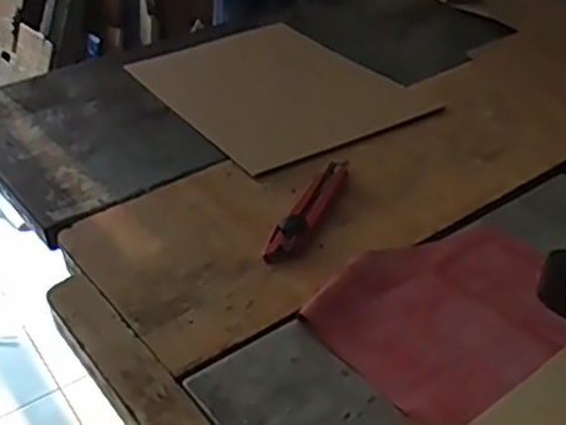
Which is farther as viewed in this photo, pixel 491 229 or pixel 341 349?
pixel 491 229

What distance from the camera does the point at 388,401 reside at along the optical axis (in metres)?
0.456

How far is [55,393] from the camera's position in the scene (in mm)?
1705

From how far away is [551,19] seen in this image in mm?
959

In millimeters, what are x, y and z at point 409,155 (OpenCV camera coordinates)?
(125, -56, 717)

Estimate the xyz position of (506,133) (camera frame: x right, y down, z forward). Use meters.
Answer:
(0.230, -0.082, 0.746)

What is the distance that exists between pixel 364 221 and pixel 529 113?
0.911 feet

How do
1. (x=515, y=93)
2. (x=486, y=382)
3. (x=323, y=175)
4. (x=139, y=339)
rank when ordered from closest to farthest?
(x=486, y=382)
(x=139, y=339)
(x=323, y=175)
(x=515, y=93)

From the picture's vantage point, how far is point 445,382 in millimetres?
466

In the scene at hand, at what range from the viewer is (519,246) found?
1.916 ft

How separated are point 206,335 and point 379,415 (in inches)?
5.42

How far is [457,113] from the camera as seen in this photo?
0.787m

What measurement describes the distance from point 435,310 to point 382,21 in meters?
0.680

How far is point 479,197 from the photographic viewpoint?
0.656 m

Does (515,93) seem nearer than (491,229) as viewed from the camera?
No

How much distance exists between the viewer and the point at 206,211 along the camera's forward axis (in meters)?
0.638

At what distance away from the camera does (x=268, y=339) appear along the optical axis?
0.510m

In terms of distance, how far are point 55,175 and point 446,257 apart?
38.7 cm

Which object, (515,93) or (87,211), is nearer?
(87,211)

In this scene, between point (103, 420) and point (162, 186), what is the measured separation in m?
1.041

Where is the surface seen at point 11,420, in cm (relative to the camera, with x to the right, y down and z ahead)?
(-59.7, 45.8, 162.2)

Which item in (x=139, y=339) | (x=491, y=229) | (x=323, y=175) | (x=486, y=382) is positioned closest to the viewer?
(x=486, y=382)

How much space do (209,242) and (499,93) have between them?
40.5 centimetres
